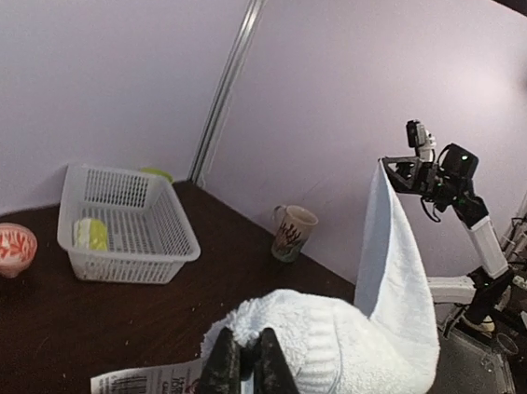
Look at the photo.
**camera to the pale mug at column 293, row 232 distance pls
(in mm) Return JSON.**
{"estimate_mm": 806}

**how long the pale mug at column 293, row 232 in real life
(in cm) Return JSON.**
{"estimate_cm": 15.6}

